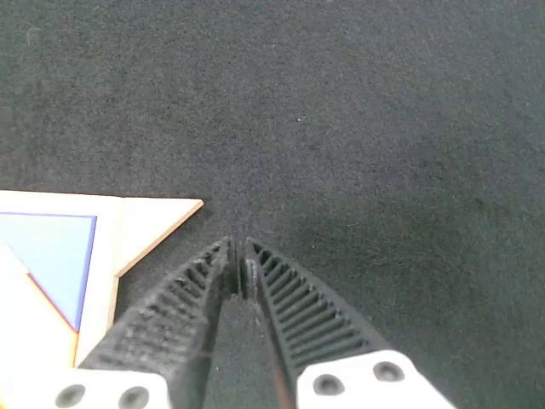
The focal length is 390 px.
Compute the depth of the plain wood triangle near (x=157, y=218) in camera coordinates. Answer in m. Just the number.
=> 0.175
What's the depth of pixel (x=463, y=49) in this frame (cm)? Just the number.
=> 22.3
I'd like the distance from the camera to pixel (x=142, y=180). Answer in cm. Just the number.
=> 18.6
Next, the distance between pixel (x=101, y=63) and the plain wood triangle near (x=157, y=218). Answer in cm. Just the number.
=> 9.2
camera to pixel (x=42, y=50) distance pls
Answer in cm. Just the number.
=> 20.1
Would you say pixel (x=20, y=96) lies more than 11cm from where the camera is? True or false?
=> True
